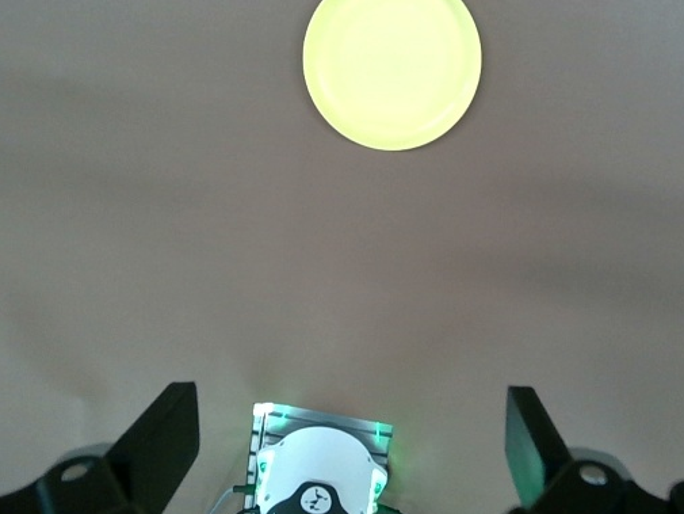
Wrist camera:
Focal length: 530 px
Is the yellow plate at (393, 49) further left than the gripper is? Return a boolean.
false
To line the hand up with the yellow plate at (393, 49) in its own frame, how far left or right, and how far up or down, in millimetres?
right 16 millimetres, up 180 millimetres
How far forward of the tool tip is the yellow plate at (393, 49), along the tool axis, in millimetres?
411 millimetres
